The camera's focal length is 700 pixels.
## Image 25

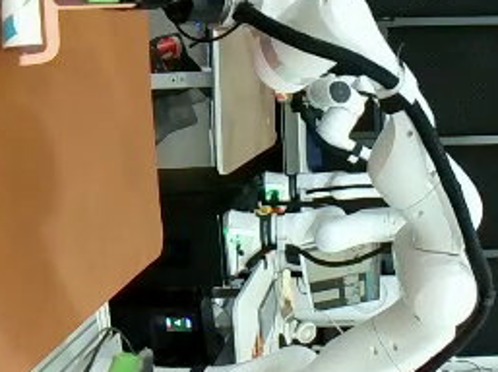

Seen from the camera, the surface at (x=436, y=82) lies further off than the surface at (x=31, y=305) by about 2739 millimeters.
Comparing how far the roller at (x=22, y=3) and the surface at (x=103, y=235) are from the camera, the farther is the surface at (x=103, y=235).
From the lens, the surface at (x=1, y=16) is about 731 millimeters away.
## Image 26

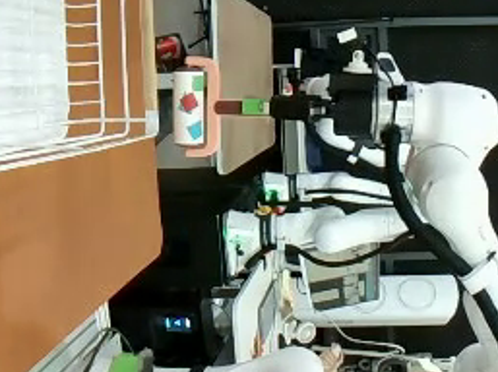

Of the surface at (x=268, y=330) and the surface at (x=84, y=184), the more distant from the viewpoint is the surface at (x=268, y=330).
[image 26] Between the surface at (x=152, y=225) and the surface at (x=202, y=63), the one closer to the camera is the surface at (x=202, y=63).
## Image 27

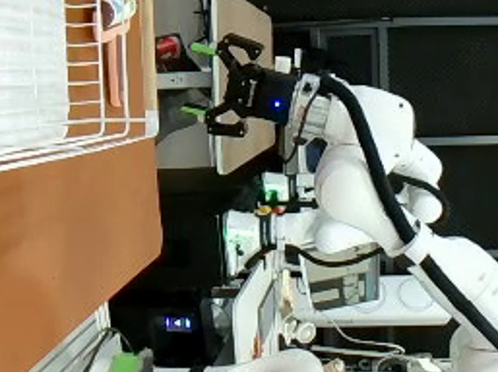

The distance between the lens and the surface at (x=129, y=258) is 1121 millimeters.
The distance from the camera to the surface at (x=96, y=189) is 1004 millimeters.
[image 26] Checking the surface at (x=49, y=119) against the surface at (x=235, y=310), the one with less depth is the surface at (x=49, y=119).
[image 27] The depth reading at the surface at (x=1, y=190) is 735 millimeters.
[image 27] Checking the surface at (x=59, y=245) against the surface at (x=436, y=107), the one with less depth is the surface at (x=59, y=245).
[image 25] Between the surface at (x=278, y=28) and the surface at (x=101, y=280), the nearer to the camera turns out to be the surface at (x=278, y=28).
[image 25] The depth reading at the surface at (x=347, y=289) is 3226 millimeters.
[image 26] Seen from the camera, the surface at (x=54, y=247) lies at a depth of 864 millimeters.
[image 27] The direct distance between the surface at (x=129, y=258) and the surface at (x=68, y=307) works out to 242 millimeters.
